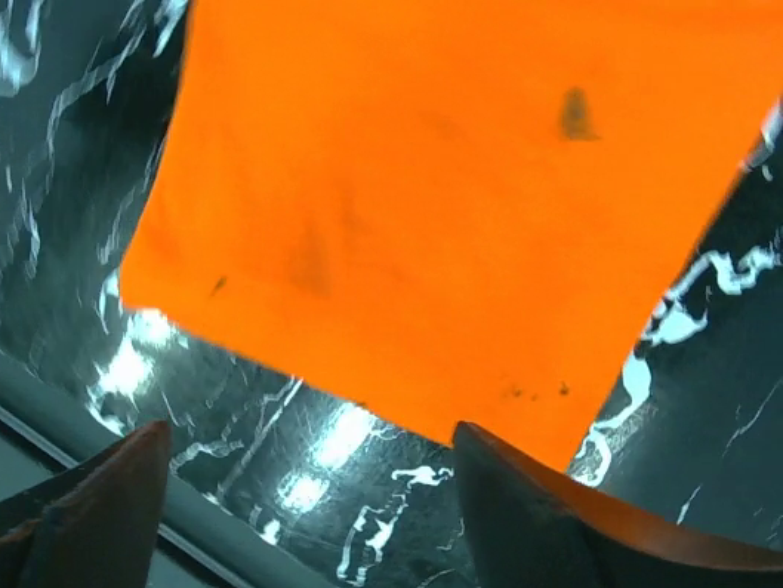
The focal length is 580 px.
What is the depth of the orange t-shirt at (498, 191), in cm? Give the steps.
Real size ≈ 21.0 cm
Edge pixels: (176, 105), (695, 244)
Size in pixels = sqrt((695 - 176)^2 + (244 - 105)^2) = 537 px
Distance = focal length * real size / size in pixels = 580 * 21.0 / 537 = 22.7 cm
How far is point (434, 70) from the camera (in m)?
0.22
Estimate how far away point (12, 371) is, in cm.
31.3
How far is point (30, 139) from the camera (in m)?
0.29
